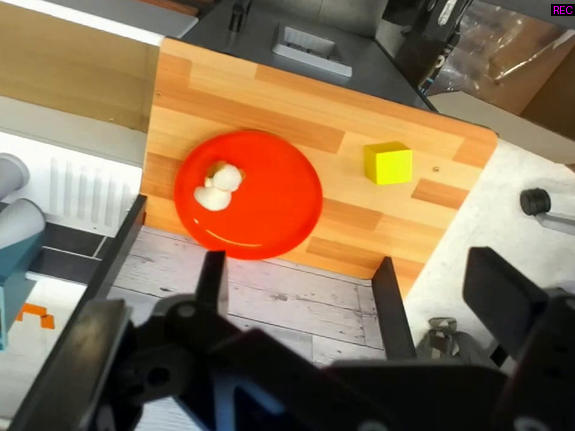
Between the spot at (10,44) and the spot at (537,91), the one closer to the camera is the spot at (10,44).
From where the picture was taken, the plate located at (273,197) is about 0.561 meters away.
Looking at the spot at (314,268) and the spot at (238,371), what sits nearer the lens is the spot at (238,371).
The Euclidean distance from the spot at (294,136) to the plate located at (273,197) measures 0.085 meters.
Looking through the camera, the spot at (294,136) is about 0.521 meters away.
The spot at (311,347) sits 0.519 meters from the camera.
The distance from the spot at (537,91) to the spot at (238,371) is 1.123 meters.
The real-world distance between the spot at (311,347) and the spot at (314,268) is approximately 0.138 meters.
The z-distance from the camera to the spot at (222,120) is 0.511 meters.
